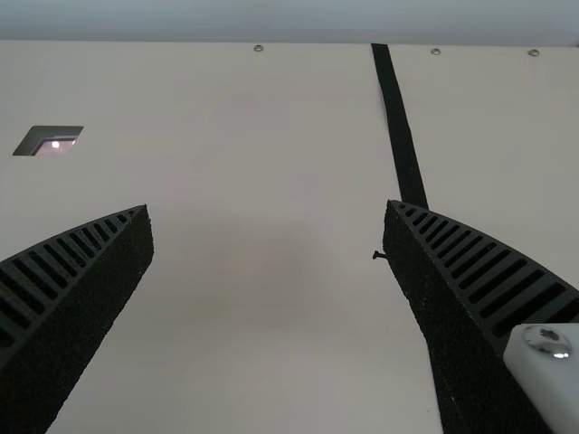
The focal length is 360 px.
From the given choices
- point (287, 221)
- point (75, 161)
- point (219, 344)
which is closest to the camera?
point (219, 344)

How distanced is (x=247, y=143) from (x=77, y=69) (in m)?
0.284

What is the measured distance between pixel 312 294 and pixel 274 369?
0.064 meters

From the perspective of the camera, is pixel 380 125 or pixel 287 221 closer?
pixel 287 221

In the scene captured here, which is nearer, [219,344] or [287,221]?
[219,344]

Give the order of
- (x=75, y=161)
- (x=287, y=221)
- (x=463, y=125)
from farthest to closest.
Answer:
(x=463, y=125) → (x=75, y=161) → (x=287, y=221)

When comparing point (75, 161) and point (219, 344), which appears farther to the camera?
point (75, 161)

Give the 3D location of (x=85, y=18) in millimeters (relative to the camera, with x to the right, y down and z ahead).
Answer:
(-323, -313, 555)

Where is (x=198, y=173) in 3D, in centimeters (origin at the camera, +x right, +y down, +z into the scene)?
(-9.4, -4.4, 36.3)

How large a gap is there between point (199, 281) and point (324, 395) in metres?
0.129

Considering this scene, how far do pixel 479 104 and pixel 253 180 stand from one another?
0.303 meters

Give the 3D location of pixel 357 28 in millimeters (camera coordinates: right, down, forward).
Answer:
(106, -295, 553)

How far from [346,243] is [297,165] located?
104 millimetres

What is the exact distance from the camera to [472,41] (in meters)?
0.557

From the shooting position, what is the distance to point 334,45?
1.710 ft

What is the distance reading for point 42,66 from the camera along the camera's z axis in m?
0.481

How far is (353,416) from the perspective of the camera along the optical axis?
0.767 feet

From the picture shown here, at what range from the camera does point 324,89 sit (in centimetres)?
45.3

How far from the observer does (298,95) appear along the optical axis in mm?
444

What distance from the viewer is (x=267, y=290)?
0.941ft

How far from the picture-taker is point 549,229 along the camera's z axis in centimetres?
32.8

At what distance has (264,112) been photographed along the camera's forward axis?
1.390 feet

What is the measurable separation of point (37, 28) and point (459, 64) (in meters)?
0.655
